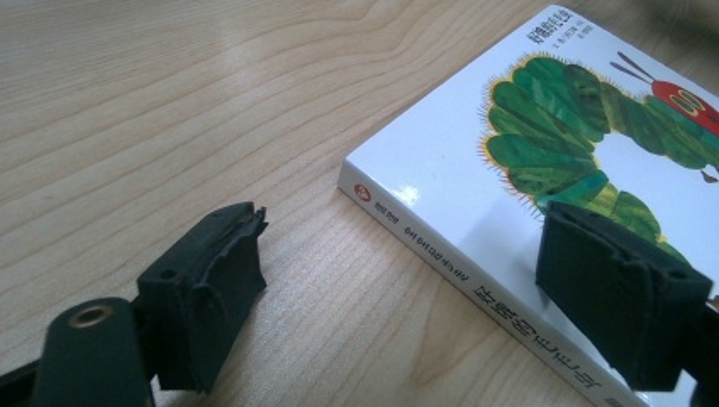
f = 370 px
Estimate, in the real 3D scene, the distance from the spot at (618, 387) to the book at (509, 170).
(A) 0.044 meters
(B) 0.105 meters
(C) 0.068 meters
(D) 0.028 meters
Answer: C
Tell which is farther away: the spot at (574, 78) or the spot at (206, 94).
(A) the spot at (206, 94)
(B) the spot at (574, 78)
Answer: B
what is distance of the book at (509, 170) to the camera
(A) 0.247 meters
(B) 0.124 meters
Answer: B
What's the range from the camera to the spot at (618, 387)?
(A) 0.173 meters
(B) 0.054 meters
(C) 0.096 meters
(D) 0.030 meters
Answer: C
Which is the closer of the two, the spot at (575, 168) or the spot at (521, 319)?
(A) the spot at (521, 319)
(B) the spot at (575, 168)
Answer: A
Range to the spot at (36, 21)?
(A) 0.095 meters
(B) 0.136 meters
Answer: B
How far does the camera sit from the spot at (133, 105)?
(A) 0.033 meters
(B) 0.064 meters
(C) 0.017 meters
(D) 0.126 meters
Answer: D
